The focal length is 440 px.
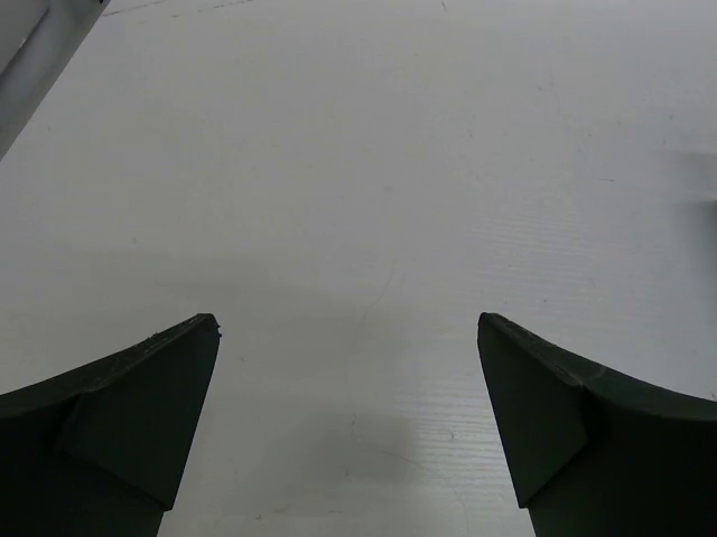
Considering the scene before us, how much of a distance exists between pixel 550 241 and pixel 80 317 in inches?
10.34

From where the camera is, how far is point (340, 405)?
0.673 feet

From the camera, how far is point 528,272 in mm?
248

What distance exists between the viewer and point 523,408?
0.356 ft

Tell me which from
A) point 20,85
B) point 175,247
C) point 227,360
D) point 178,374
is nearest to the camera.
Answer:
point 178,374

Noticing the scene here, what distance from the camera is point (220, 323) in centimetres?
22.3

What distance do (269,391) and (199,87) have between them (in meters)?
0.233

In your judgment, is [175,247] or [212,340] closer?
[212,340]

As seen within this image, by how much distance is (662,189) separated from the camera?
0.288 meters

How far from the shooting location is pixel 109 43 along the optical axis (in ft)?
1.114

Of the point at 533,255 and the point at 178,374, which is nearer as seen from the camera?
the point at 178,374

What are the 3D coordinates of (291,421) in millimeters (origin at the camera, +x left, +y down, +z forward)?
(32, 67, 200)

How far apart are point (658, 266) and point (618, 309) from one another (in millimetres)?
44

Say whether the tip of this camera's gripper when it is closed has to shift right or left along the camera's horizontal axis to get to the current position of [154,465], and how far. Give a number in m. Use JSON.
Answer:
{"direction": "left", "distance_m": 0.045}

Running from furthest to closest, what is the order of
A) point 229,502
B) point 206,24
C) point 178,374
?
point 206,24 > point 229,502 > point 178,374

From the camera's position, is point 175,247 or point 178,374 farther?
point 175,247

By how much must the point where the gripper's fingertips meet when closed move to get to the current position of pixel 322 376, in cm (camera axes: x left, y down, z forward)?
(1.3, 3.3, 6.2)

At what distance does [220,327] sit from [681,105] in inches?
14.66

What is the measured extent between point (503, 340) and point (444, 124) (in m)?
0.224

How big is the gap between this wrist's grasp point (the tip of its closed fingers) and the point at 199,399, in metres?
0.052

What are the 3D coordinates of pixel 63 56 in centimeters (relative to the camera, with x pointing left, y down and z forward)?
(22.7, -16.6, 33.0)

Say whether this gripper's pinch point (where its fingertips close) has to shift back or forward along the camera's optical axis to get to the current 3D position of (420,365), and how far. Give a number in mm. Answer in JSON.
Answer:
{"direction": "forward", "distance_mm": 68}

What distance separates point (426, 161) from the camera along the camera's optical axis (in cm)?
28.9

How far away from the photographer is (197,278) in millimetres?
236

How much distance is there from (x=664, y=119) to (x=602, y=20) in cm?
13.2

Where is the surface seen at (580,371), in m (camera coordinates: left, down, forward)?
(-0.045, 0.020, 0.090)

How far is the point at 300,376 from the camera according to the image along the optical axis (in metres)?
0.211
